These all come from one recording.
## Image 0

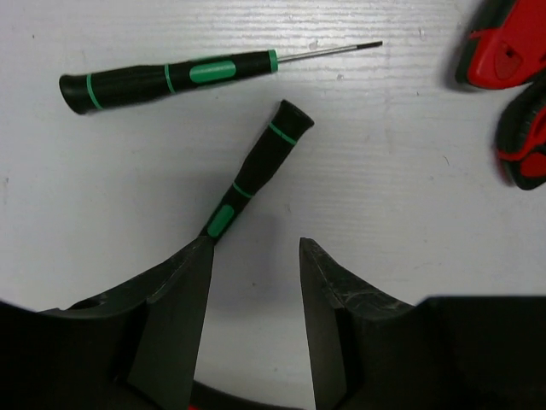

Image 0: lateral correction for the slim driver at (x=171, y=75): left
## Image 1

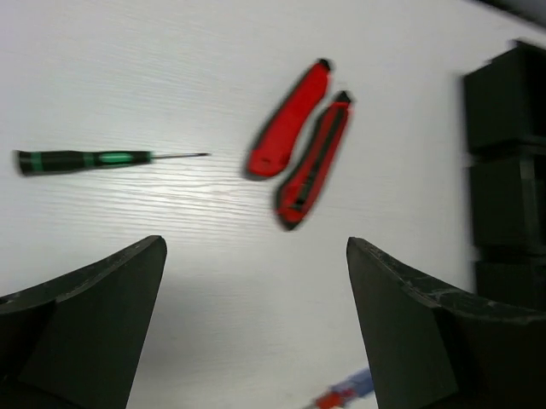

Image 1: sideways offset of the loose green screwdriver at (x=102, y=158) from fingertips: 12.7 centimeters to the left
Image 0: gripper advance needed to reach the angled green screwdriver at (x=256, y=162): 4.0 centimeters
